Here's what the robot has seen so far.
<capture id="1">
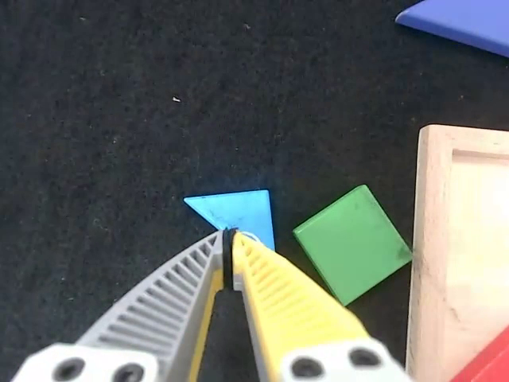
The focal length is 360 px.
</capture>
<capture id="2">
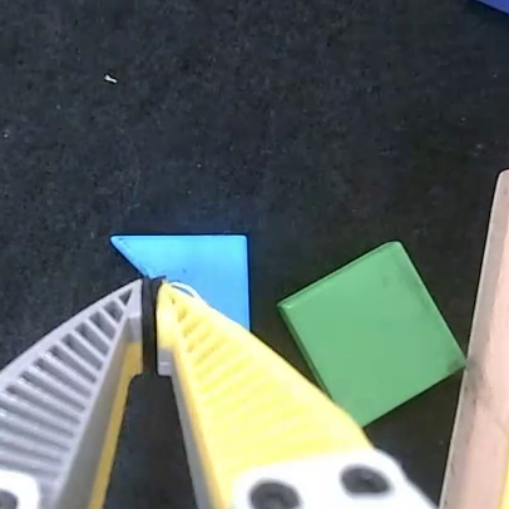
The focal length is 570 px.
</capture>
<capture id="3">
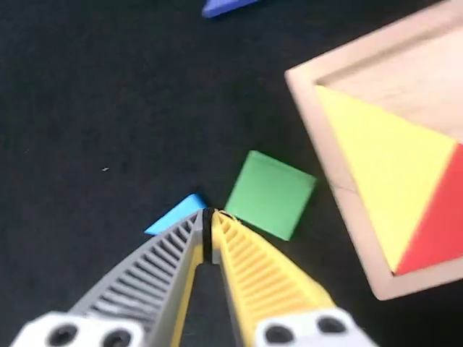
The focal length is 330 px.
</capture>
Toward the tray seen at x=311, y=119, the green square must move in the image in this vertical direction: up.
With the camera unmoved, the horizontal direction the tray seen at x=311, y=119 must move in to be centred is left.
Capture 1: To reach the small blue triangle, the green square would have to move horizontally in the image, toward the left.
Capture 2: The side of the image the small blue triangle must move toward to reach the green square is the right.
